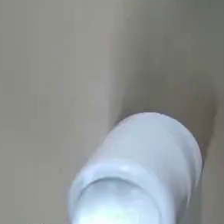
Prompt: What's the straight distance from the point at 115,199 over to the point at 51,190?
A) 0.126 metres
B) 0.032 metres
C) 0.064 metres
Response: A

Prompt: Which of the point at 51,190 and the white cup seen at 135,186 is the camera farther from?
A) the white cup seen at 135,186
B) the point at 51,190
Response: B

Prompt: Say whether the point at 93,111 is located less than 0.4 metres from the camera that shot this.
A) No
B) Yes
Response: B

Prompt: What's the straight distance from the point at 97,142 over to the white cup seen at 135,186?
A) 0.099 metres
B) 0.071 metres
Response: A

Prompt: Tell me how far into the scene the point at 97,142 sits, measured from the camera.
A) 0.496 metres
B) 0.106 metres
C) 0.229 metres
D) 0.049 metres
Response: C

